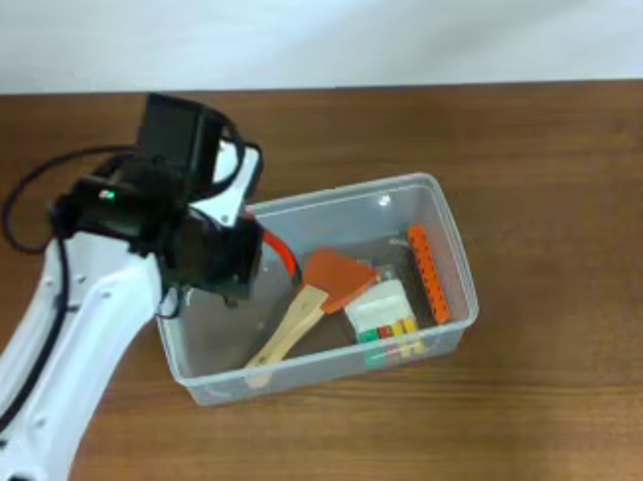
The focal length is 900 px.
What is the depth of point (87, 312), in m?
0.520
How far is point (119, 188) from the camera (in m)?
0.580
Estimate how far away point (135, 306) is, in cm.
55.4
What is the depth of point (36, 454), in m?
0.462
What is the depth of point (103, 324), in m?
0.521
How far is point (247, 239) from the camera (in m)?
0.745
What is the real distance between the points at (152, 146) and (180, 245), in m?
0.088
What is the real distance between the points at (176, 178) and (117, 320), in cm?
13.7
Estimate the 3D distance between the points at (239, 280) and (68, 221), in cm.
20.8
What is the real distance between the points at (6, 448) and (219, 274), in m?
0.318
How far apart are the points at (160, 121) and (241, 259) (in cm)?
15.3
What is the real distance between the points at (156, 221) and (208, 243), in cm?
12.9
